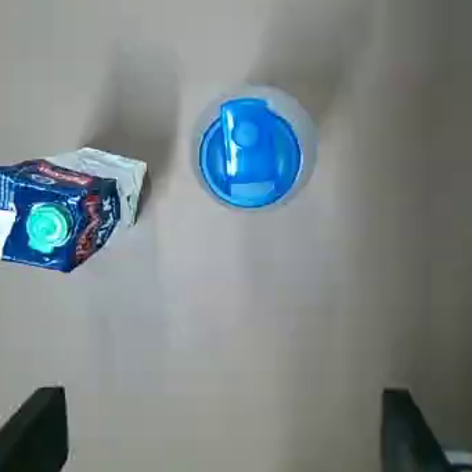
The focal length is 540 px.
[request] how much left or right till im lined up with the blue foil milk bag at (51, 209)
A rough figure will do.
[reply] 15 centimeters to the left.
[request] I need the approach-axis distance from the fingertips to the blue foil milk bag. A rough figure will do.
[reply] ~24 centimeters.
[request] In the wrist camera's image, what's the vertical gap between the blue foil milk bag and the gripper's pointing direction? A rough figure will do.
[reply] 3 centimeters up.
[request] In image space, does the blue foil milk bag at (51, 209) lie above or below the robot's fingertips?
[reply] Above.
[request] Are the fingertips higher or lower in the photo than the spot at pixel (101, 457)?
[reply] Higher.
